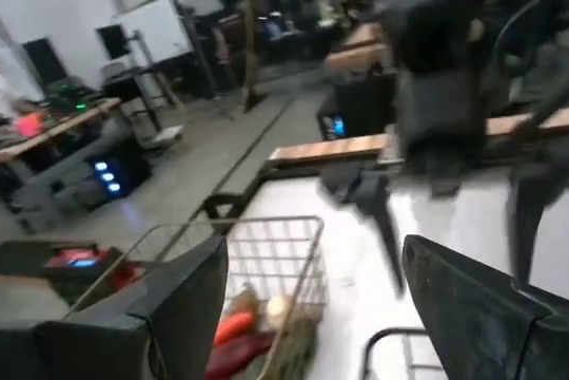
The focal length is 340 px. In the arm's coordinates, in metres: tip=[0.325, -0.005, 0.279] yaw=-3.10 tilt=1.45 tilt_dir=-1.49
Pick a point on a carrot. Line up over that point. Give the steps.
Carrot: at (236, 323)
Spot straight below the gripper: below the picture
Gap right in the picture: about -0.131 m
Gap up in the picture: about 0.198 m
Picture right, in the arm's axes = (cos(yaw), sin(yaw)) = (cos(-3.10), sin(-3.10)) = (-0.999, -0.042)
Picture up, in the arm's axes = (-sin(yaw), cos(yaw)) = (0.042, -0.999)
Move = gap right * picture right + gap up * picture up = -0.131 * (-0.999, -0.042) + 0.198 * (0.042, -0.999) = (0.139, -0.192) m
New position = tip + move = (0.325, -0.005) + (0.139, -0.192) = (0.464, -0.197) m
Distance to move = sqrt(0.139^2 + (-0.192)^2) = 0.237 m
Lined up before moving (within 0.02 m)? 0.237 >= 0.02, so no
